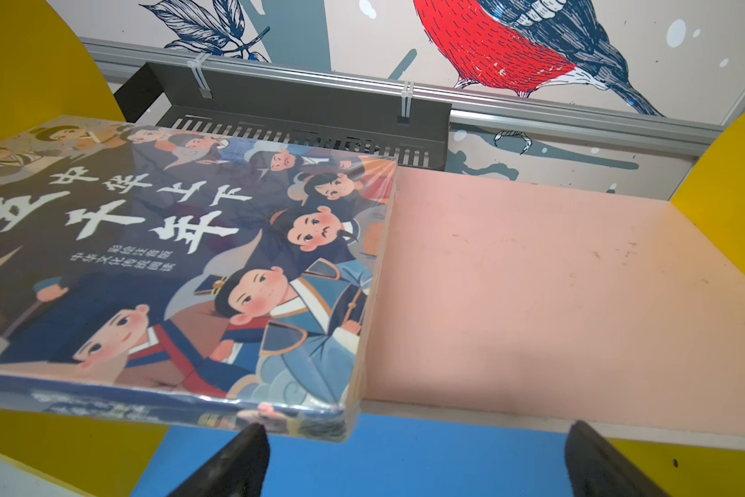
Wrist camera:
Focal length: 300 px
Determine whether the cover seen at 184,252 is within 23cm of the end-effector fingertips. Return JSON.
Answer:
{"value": true}
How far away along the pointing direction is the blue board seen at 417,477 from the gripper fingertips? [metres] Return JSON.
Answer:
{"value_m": 0.137}
